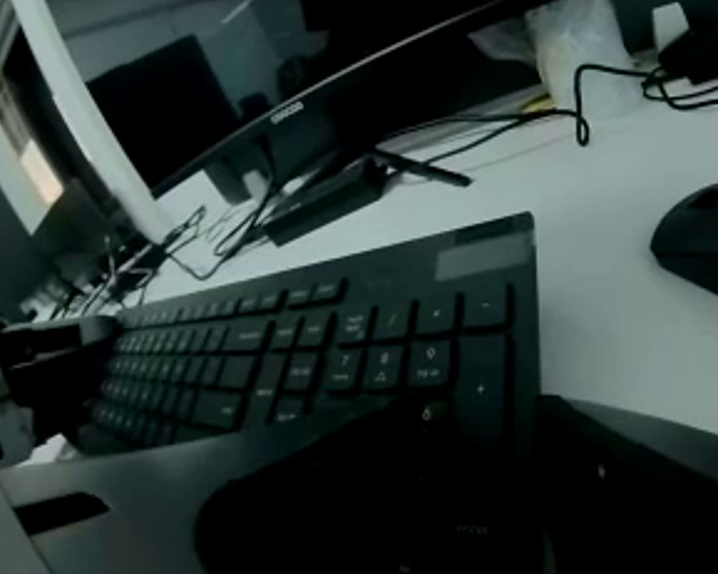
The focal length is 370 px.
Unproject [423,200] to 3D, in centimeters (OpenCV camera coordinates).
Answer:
(5.2, -7.2, 30.4)

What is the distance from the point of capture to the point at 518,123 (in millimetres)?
311

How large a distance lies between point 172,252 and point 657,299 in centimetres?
76.8

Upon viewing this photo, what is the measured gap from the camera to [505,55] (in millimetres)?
303

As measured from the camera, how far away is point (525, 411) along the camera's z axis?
9.7 centimetres

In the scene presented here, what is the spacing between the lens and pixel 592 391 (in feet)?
0.37

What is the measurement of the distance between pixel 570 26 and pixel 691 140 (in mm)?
138

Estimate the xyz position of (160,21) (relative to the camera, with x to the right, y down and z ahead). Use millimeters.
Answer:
(-240, -275, 356)

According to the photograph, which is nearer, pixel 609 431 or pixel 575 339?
pixel 609 431

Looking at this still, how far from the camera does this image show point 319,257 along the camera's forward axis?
33.6 cm

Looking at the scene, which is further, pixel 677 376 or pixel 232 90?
pixel 232 90

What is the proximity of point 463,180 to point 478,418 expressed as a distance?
8.76 inches

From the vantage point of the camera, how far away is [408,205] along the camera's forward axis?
31.4cm

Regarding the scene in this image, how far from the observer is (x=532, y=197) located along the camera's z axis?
217mm

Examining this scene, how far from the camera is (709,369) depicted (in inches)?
3.43

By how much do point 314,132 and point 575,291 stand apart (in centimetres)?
42.2

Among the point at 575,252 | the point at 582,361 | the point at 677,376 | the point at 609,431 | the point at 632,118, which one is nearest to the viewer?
the point at 609,431
